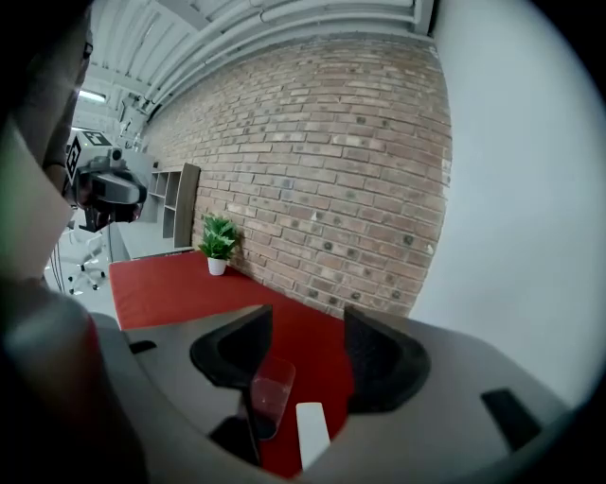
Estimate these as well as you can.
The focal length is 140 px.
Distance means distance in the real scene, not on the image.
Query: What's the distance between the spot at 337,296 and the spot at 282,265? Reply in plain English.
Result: The distance from the spot at 337,296 to the spot at 282,265 is 0.30 m.
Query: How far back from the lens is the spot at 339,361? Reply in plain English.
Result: The picture puts the spot at 339,361 at a depth of 0.36 m.
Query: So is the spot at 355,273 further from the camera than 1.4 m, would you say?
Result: no
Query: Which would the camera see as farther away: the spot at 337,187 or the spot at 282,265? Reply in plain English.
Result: Between the spot at 282,265 and the spot at 337,187, the one that lies farther from the camera is the spot at 282,265.
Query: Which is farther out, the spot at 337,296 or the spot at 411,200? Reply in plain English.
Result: Of the two, the spot at 337,296 and the spot at 411,200, the farther is the spot at 337,296.
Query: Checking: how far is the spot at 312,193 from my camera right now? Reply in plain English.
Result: The range from the camera to the spot at 312,193 is 0.61 m.
